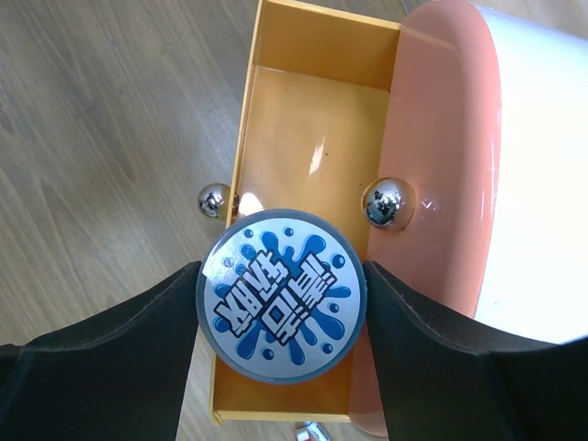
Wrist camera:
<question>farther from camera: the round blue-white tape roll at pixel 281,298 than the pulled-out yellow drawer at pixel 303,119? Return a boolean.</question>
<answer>False</answer>
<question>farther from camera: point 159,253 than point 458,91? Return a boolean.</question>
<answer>True</answer>
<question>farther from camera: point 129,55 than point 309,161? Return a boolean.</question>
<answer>True</answer>
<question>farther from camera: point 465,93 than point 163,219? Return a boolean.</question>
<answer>False</answer>
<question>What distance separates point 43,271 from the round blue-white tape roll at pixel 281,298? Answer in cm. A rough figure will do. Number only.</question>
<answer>30</answer>
